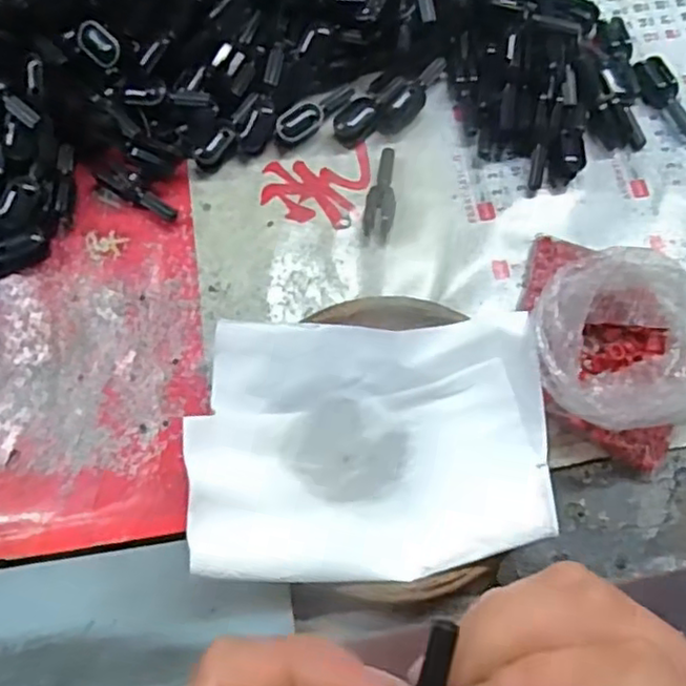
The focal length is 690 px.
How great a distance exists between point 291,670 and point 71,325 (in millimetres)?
189

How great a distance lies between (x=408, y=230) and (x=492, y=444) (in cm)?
10.2

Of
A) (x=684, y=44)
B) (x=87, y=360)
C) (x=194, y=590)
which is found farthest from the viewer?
(x=684, y=44)

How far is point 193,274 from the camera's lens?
0.300 meters

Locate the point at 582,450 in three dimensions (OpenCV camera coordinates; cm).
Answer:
(9.5, 4.2, 27.1)

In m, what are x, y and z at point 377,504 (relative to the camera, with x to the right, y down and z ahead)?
(0.013, 0.060, 0.258)

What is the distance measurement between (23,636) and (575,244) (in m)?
0.261

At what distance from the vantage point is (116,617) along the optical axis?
0.834 feet

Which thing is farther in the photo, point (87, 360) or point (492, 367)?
point (87, 360)

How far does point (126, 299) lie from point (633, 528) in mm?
225

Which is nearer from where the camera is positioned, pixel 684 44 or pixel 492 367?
pixel 492 367

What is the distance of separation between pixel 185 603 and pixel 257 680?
0.106m

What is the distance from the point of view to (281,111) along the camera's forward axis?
31.0 centimetres

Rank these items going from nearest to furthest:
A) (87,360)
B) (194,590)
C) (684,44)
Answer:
(194,590)
(87,360)
(684,44)

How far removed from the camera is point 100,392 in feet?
0.936

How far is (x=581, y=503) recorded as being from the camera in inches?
10.56

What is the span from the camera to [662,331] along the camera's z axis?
0.278m

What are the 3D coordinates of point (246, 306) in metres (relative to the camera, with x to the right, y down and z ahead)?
(-0.041, -0.016, 0.294)

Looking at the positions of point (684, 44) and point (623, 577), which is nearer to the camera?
point (623, 577)

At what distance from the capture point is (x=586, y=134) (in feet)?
1.029

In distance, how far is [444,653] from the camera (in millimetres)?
157

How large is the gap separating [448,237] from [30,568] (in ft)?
0.690

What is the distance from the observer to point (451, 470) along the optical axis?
260 millimetres
